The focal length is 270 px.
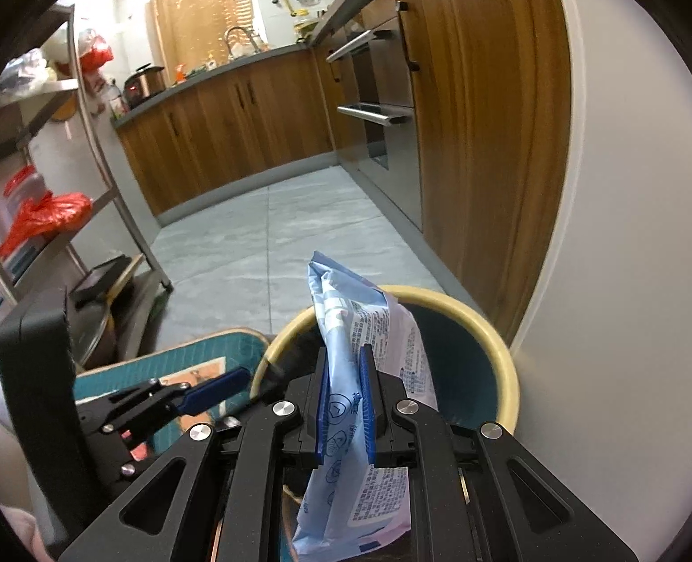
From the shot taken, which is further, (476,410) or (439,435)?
(476,410)

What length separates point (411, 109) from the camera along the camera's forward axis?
47.3cm

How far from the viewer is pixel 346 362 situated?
0.111 meters

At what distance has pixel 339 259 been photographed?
832mm

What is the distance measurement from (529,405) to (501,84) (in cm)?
35.8

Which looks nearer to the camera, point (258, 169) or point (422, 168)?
point (422, 168)

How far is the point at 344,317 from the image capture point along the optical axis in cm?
12.5

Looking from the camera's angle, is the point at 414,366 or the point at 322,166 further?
the point at 322,166

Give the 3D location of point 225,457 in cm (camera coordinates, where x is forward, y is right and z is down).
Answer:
(6.0, -3.4, 4.9)

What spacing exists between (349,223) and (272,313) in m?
0.453

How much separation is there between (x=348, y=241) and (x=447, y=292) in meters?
0.392

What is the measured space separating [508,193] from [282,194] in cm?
122.0

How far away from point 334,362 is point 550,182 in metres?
0.294

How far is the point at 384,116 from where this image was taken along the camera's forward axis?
1.719 feet

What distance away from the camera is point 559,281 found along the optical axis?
14.7 centimetres

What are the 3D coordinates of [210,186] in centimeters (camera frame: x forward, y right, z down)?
(141.1, -79.7, -56.5)

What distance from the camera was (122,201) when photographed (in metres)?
0.653

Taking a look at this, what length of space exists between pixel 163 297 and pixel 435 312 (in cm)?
97.5

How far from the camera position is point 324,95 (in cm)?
125.0

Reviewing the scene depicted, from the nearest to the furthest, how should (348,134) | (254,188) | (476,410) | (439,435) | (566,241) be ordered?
(439,435) < (566,241) < (476,410) < (348,134) < (254,188)

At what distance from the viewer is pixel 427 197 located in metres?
0.564

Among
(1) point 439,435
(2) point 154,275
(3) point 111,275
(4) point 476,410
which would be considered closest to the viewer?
(1) point 439,435

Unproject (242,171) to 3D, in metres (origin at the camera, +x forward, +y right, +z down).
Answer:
(1.417, -0.596, -0.636)
